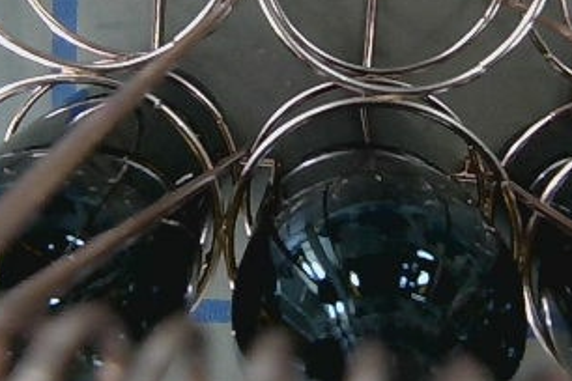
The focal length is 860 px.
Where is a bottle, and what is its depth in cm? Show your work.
Position in the image: (371, 247)
Edge pixels: (292, 337), (488, 221)
Apparent span = sqrt((488 - 292)^2 + (337 - 221)^2) = 228 px
Physical span: about 5.3 cm
Depth = focal length * physical span / apparent span = 860 * 5.3 / 228 = 20.0 cm
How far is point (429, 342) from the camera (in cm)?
17.1
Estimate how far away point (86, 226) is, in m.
0.198
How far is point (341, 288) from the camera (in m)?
0.184
